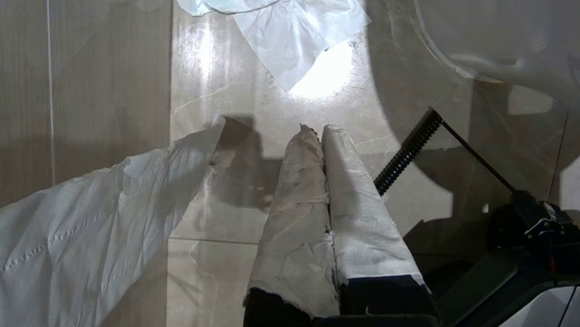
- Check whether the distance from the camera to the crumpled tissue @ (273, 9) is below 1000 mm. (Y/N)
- Y
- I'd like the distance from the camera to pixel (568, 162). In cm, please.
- 55.9 cm, roughly.
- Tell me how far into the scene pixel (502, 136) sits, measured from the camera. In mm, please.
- Pixel (502, 136) sits about 550 mm away.
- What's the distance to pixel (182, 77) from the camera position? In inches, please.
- 21.3 in or so.
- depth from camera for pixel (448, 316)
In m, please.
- 0.399 m.
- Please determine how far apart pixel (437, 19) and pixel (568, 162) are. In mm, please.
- Somewhere around 307 mm.
